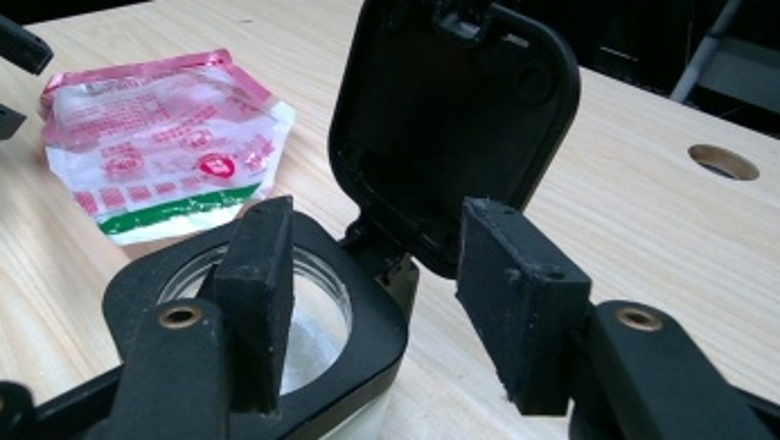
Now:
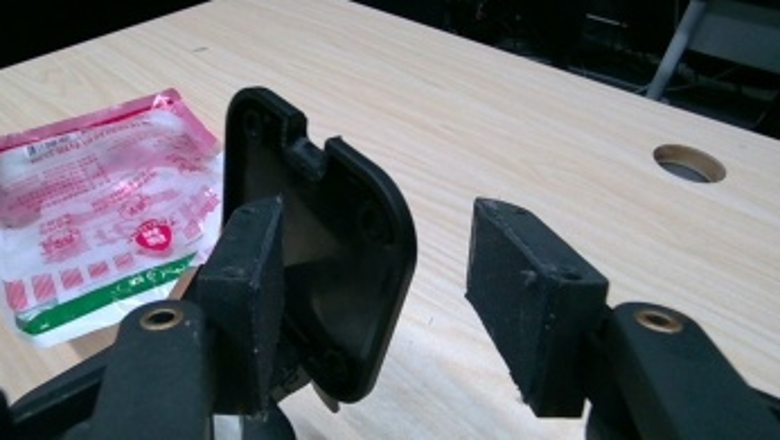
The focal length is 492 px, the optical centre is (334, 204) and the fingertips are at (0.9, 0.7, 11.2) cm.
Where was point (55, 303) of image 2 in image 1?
[124, 211]
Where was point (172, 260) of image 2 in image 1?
[236, 187]
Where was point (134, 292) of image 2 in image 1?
[200, 210]
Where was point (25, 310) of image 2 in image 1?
[96, 215]
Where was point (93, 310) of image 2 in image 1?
[162, 221]
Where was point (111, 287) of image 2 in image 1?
[179, 204]
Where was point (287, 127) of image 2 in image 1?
[442, 2]
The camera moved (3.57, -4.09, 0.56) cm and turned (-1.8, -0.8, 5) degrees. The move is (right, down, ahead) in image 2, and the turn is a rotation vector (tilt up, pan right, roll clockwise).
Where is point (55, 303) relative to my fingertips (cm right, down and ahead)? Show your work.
Same point in image 1: (124, 211)
Lens distortion: small
With the camera's turn undone = (124, 211) rotated by (1.8, 0.8, -5) degrees = (133, 213)
Parallax in y = 213 - 303 = -90 px
Pixels from centre = 213 - 204 = 9 px
Depth = (focal length * move down - pixels from centre * move ahead) / parallax = (492 * (-4.09) - 9 * 0.56) / (-90) = (-2012.28 - 5.04) / (-90) = -2017.32 / (-90) = 22.4 cm
Right of the camera ~ -12.9 cm
Down from the camera ~ 4.5 cm
From the fingertips = (right, down, depth) - fingertips = (-12.9, 4.5, 22.4) - (0.9, 0.7, 11.2) = (-13.8, 3.8, 11.2) cm
Between the fingers? no
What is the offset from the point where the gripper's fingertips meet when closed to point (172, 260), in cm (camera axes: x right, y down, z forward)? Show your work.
Same point in image 1: (236, 187)
Lens distortion: small
With the camera's turn undone = (236, 187) rotated by (1.8, 0.8, -5) degrees = (241, 180)
Parallax in y = 180 - 260 = -80 px
Pixels from centre = 180 - 204 = -24 px
Depth = (focal length * move down - pixels from centre * move ahead) / parallax = (492 * (-4.09) - (-24) * 0.56) / (-80) = (-2012.28 - (-13.44)) / (-80) = -1998.84 / (-80) = 25.0 cm
Right of the camera = (x - centre x) * depth / focal length = (172 - 334) * 25.0 / 492 = -8.2 cm
Down from the camera = (y - centre y) * depth / focal length = (260 - 204) * 25.0 / 492 = 2.8 cm
From the fingertips = (right, down, depth) - fingertips = (-8.2, 2.8, 25.0) - (0.9, 0.7, 11.2) = (-9.1, 2.1, 13.8) cm
Between the fingers? no
